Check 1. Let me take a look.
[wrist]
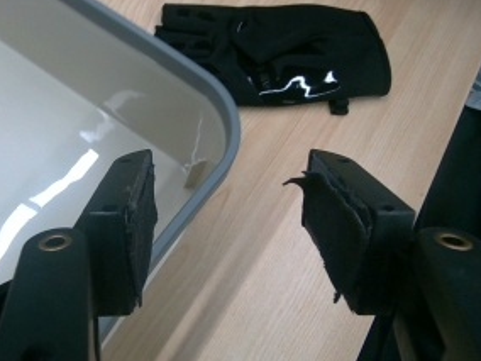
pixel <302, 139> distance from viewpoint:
28.4 cm
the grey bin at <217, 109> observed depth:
17.9 cm
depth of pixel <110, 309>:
8.1 cm
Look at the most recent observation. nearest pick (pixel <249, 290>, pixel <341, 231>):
Pixel <341, 231>
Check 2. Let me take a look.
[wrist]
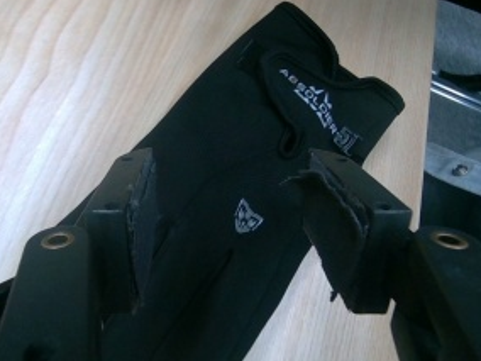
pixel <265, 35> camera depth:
23.1 cm
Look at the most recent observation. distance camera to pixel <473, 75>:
120.9 cm
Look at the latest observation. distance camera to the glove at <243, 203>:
18.6 cm
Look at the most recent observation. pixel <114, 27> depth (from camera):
21.9 cm
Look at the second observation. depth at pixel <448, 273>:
6.7 cm
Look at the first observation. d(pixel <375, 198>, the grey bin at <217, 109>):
11.0 cm
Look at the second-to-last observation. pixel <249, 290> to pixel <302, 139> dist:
11.9 cm
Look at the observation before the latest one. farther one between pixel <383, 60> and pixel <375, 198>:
Pixel <383, 60>
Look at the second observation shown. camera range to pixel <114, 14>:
22.2 cm
